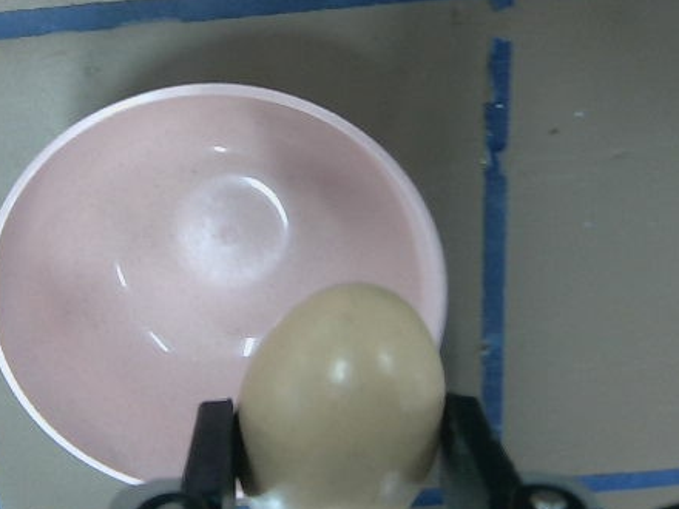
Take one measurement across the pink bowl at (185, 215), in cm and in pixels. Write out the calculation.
Physical size ≈ 14.5 cm
Edges: (0, 363), (394, 162)
Apparent size = √((394 − 0)² + (363 − 162)²) = 442 px
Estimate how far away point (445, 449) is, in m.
0.150
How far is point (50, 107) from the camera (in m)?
0.281
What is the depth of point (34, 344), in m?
0.251
